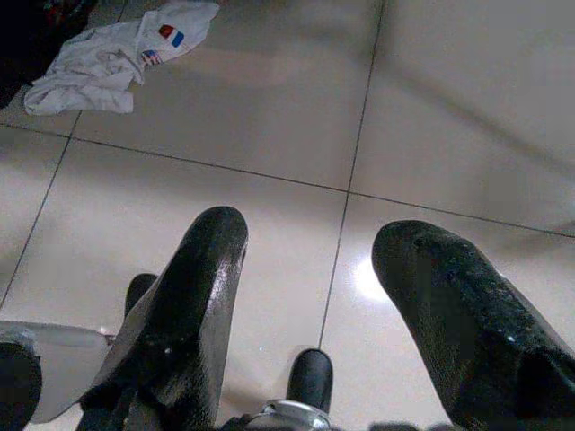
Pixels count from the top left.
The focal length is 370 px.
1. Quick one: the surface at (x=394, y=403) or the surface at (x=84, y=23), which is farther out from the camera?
surface at (x=84, y=23)
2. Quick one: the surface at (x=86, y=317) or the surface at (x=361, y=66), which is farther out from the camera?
surface at (x=361, y=66)
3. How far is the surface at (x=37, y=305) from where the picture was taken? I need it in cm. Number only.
66.2
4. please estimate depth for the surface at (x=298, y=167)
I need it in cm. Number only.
70.4
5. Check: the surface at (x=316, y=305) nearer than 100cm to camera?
yep
